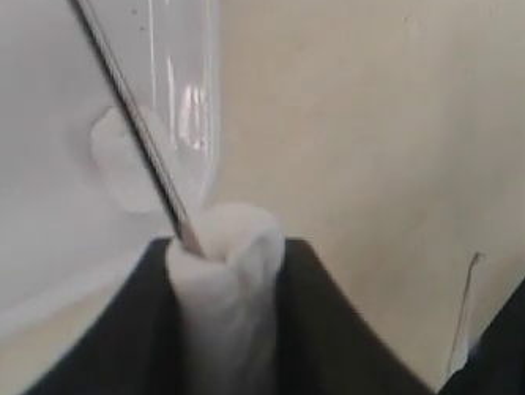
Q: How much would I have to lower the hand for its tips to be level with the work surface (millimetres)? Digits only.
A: 89
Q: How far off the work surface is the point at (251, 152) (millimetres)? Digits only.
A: 0
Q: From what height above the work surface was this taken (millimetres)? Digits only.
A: 162
